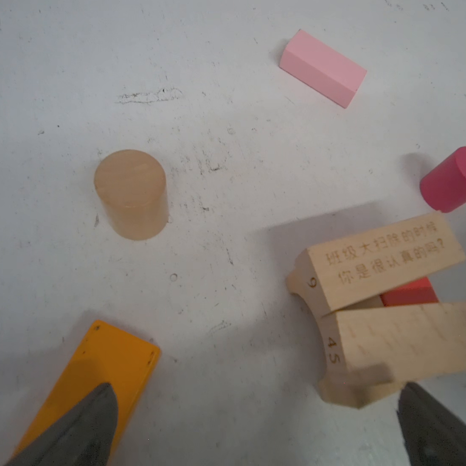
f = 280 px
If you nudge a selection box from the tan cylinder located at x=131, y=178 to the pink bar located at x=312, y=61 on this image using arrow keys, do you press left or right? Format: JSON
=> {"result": "right"}
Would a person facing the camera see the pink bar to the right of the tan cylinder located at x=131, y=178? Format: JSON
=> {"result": "no"}
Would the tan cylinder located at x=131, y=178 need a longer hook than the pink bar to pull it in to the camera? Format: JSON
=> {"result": "no"}
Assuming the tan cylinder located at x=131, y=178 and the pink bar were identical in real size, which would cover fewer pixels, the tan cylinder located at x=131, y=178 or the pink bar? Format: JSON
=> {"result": "the pink bar"}
